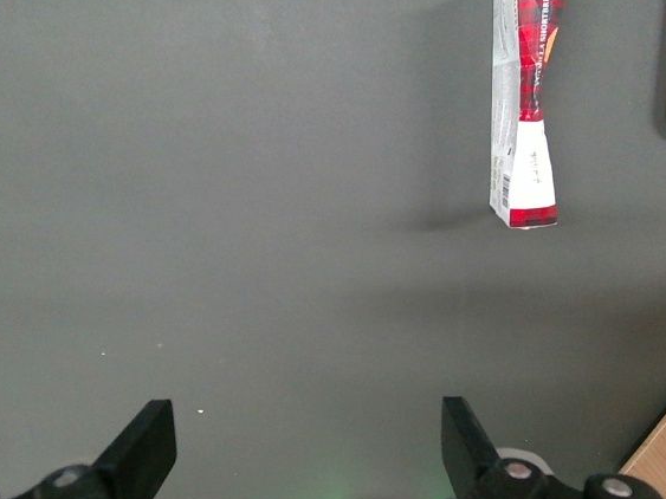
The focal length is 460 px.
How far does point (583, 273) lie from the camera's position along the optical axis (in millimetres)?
503

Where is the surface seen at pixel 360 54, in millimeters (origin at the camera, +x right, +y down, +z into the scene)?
(27, -195, 460)

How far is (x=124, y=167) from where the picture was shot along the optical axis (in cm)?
52.3

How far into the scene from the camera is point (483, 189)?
487mm

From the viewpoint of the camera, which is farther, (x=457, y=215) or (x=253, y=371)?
(x=253, y=371)

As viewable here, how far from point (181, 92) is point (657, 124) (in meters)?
0.486

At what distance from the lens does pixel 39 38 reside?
48.9 cm

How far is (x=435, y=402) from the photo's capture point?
0.574 meters

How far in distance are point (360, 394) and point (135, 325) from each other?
30.0 cm

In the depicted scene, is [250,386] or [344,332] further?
[250,386]

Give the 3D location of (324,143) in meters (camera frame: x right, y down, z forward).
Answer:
(-0.009, -0.113, 0.491)

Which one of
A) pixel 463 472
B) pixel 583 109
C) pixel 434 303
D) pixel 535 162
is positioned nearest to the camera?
pixel 463 472

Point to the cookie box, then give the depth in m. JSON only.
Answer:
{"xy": [529, 95], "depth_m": 0.358}

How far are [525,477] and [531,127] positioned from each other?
0.326 m

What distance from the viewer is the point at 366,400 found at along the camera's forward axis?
584 millimetres

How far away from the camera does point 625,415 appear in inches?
21.70

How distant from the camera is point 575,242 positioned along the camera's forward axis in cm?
49.3

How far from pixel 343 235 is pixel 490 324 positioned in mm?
201
